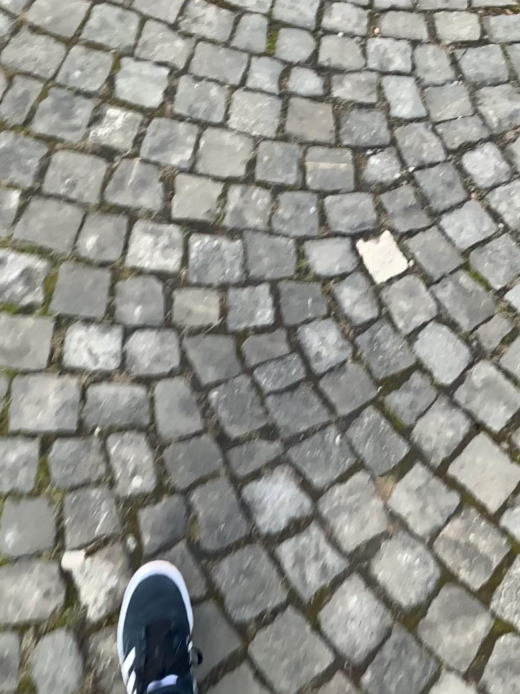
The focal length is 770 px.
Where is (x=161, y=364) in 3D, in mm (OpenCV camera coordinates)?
(-159, 28, 1256)

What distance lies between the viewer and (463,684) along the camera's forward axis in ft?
3.86

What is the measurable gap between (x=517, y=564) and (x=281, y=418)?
441 mm

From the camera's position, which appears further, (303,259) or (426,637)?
(303,259)

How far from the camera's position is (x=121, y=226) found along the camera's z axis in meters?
1.31

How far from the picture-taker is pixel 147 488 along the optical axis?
1.21 m

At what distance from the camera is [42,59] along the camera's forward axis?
1391mm

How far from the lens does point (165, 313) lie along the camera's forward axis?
128cm

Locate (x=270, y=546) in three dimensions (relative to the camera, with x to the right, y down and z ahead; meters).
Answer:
(0.02, 0.31, 1.20)

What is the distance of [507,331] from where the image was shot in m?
1.35

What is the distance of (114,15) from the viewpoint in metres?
1.44

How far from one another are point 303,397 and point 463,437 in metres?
0.28

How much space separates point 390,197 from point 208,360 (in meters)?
0.46

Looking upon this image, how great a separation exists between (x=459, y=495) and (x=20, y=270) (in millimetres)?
805

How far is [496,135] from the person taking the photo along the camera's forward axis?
4.84 ft

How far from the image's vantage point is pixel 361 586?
1.20 meters

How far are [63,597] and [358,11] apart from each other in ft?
3.94

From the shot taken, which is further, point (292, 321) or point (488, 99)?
point (488, 99)

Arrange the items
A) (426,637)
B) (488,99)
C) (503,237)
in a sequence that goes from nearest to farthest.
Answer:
(426,637), (503,237), (488,99)

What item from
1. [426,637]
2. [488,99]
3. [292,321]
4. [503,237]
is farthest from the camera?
[488,99]

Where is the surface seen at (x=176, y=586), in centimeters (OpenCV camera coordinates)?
(-12, 35, 114)

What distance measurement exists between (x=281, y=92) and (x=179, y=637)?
961 mm

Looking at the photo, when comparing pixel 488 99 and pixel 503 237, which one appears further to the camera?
pixel 488 99
